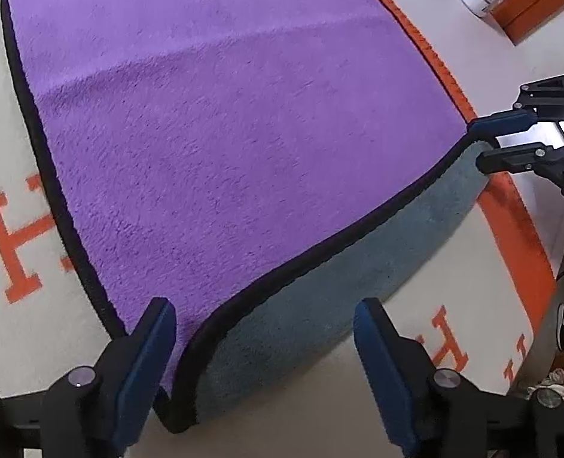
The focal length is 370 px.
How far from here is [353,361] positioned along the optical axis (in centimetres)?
17.3

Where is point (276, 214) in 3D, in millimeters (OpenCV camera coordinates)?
(-2, -7, 171)

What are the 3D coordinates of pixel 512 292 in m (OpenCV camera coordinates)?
(0.184, 0.052, 0.248)

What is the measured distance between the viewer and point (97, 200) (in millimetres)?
137

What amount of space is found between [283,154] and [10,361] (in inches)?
6.20

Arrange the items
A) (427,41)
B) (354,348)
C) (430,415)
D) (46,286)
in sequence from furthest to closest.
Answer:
1. (427,41)
2. (354,348)
3. (46,286)
4. (430,415)

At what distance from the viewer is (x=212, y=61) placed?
17.9 centimetres

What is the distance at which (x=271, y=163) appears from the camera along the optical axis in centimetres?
17.8

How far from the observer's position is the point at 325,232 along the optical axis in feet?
0.592

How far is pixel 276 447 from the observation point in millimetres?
144

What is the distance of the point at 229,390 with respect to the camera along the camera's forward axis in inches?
4.99

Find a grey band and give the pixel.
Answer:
(323, 297)

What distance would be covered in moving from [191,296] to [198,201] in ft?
0.135

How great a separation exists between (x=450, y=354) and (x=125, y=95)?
23.2cm

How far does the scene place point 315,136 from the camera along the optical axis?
0.194 m

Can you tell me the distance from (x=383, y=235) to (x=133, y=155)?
4.87 inches

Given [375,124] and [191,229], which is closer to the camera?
[191,229]

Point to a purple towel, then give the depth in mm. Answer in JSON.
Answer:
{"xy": [216, 94], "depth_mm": 175}
